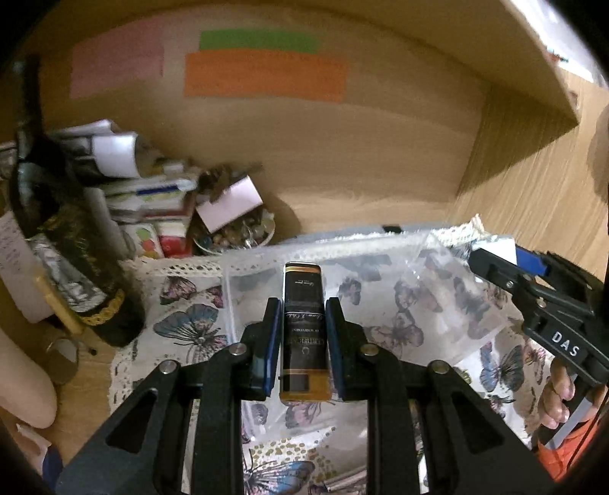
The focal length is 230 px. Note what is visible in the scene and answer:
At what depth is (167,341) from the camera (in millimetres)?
190

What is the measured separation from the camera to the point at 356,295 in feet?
0.916

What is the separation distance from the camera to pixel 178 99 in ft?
0.698

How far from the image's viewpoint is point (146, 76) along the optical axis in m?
0.176

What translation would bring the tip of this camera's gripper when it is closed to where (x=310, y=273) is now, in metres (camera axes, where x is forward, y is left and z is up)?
(0.003, -0.004, 0.019)

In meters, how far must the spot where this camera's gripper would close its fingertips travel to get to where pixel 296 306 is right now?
0.015

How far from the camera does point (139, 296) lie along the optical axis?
22.0cm

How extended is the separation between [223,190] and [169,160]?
0.087m

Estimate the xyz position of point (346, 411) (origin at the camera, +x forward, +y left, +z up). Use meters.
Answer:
(0.169, -0.037, -0.148)

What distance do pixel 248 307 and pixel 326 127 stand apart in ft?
0.833

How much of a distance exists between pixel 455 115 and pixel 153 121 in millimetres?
486

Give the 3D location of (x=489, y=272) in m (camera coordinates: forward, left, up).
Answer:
(0.118, -0.123, -0.018)

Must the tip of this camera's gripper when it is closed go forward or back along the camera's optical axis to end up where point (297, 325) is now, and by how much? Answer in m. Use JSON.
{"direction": "back", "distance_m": 0.023}

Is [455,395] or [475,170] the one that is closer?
[455,395]

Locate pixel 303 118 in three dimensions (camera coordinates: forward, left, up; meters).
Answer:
(0.278, 0.001, 0.169)

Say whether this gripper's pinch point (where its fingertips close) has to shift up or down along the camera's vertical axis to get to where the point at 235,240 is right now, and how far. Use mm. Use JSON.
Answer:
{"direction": "up", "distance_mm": 41}

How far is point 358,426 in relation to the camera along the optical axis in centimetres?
15.7

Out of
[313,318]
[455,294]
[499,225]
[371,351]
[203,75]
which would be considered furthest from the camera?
[499,225]

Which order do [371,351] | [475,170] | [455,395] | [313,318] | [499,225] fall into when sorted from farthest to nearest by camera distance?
[475,170], [499,225], [313,318], [371,351], [455,395]

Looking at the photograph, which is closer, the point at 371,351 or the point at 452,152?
the point at 371,351

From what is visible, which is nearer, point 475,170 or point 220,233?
point 220,233

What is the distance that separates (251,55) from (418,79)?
0.250m

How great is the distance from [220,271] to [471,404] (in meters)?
0.256

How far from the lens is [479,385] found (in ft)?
0.597

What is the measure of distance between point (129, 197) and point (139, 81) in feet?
0.524

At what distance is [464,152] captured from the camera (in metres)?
0.371

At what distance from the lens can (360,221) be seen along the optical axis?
42.1 centimetres
